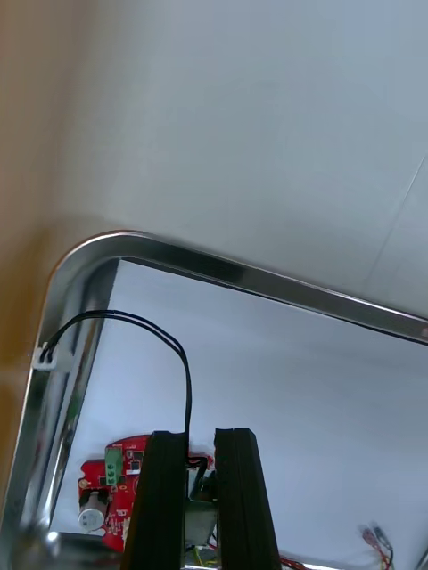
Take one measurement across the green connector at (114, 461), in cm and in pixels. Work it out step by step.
True size: about 2.2 cm
Opposite edges: (114, 448), (114, 484)
Apparent size = 484 - 448 = 36 px
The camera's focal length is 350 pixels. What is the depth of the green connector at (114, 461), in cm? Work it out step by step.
Distance = focal length * true size / apparent size = 350 * 2.2 / 36 = 21.4 cm
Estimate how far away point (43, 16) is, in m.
0.15
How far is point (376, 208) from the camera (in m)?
0.19
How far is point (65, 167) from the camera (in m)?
0.17
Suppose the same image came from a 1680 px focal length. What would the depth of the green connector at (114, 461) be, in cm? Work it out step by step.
Distance = focal length * true size / apparent size = 1680 * 2.2 / 36 = 102.7 cm
